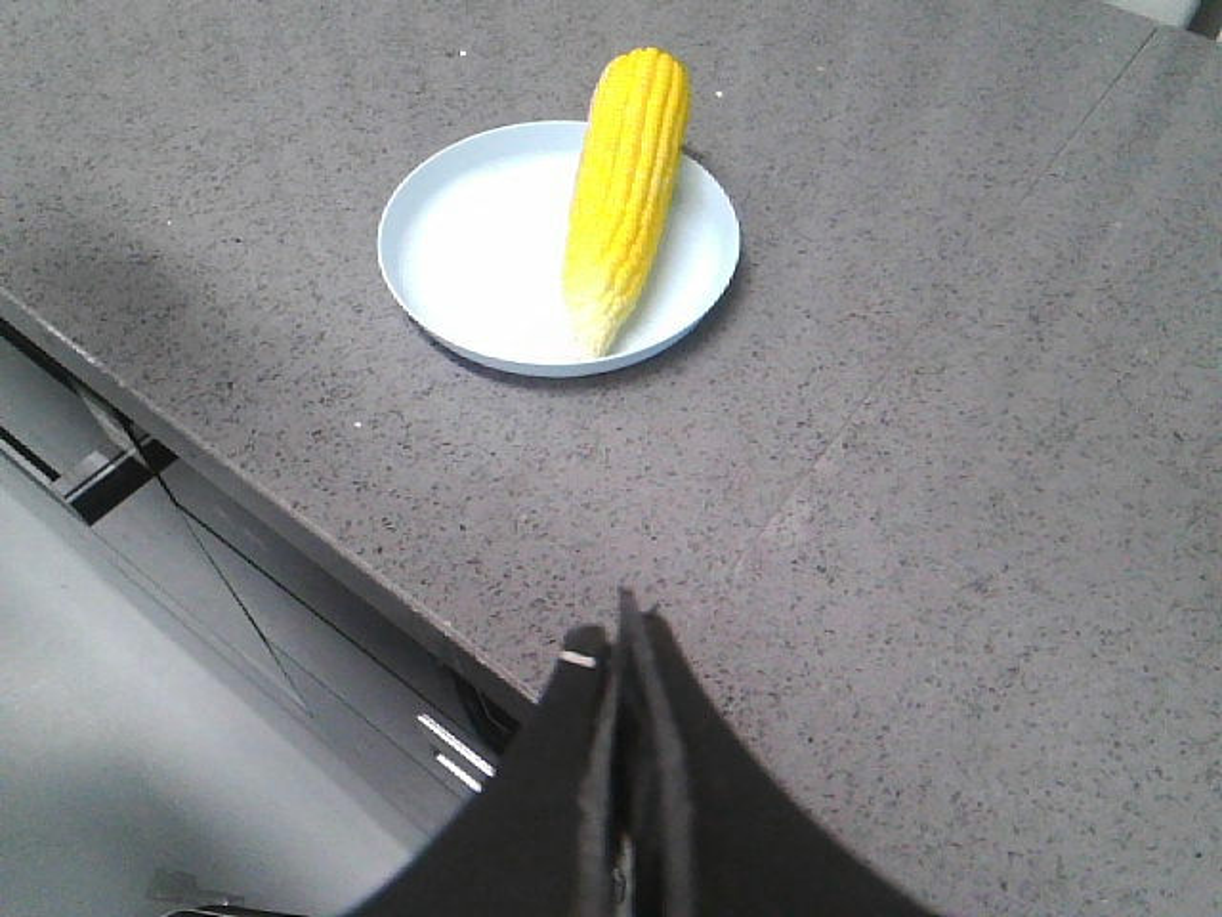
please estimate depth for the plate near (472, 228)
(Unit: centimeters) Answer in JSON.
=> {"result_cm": 50.5}
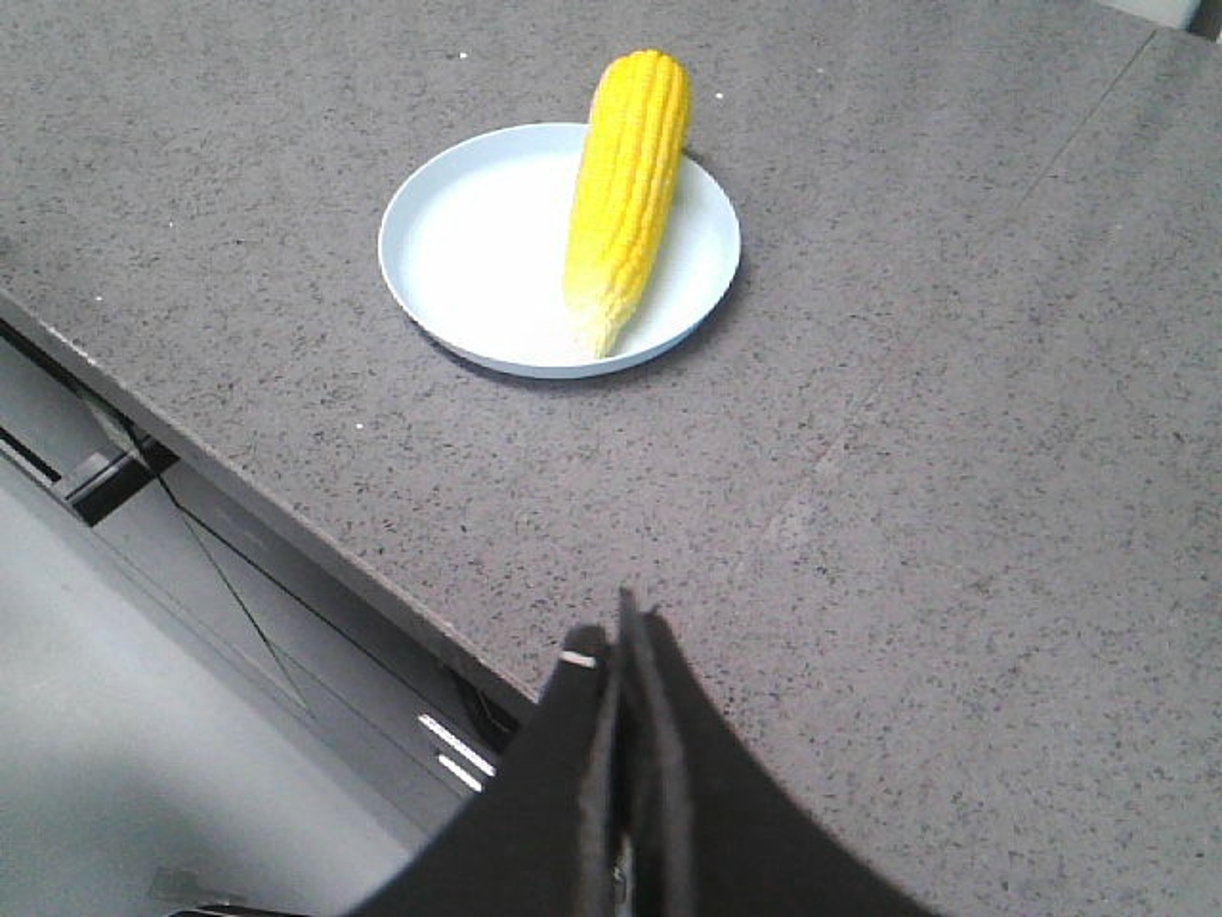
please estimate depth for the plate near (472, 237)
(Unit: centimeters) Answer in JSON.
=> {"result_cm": 50.2}
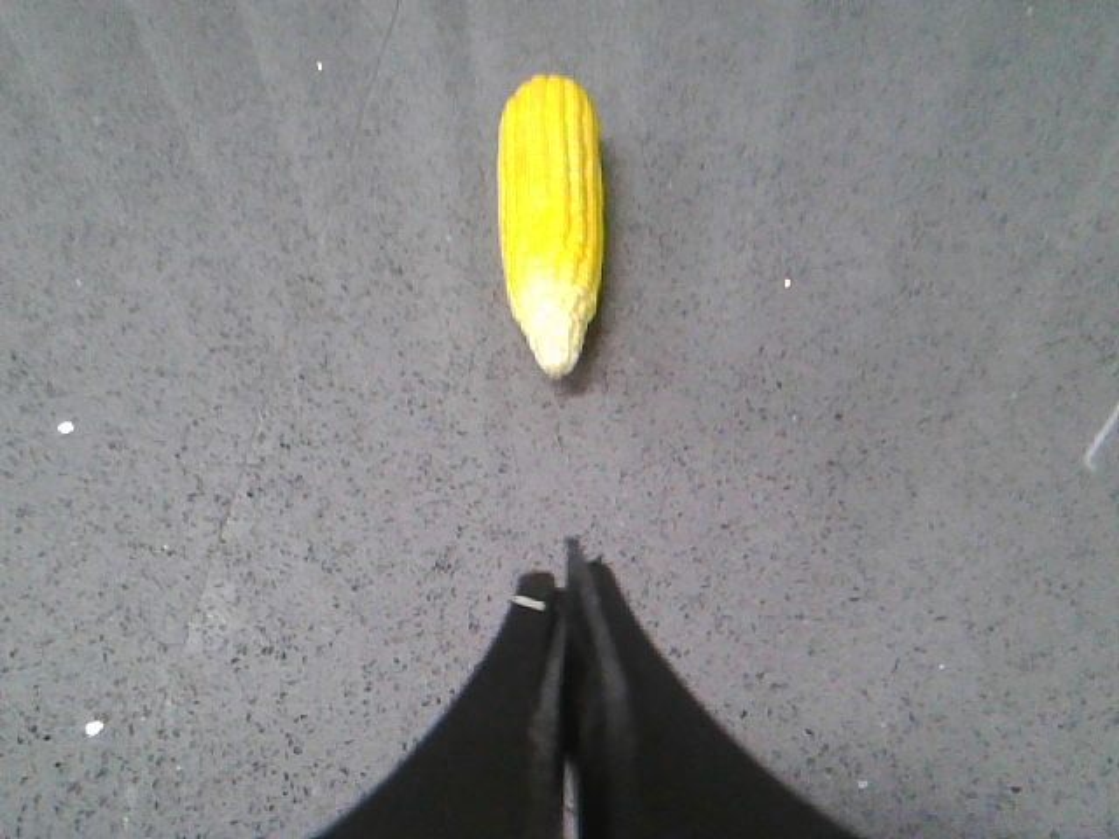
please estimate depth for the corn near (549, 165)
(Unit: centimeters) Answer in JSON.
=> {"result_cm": 39.0}
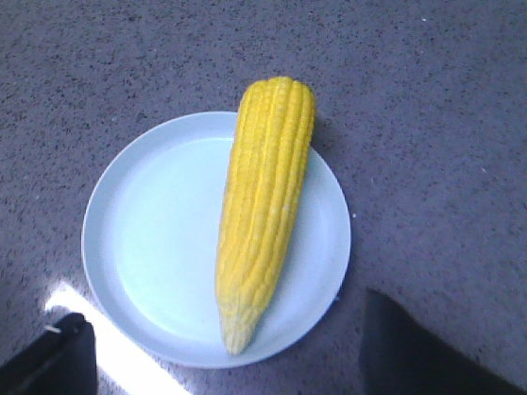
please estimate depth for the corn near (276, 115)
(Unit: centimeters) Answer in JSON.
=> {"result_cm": 29.0}
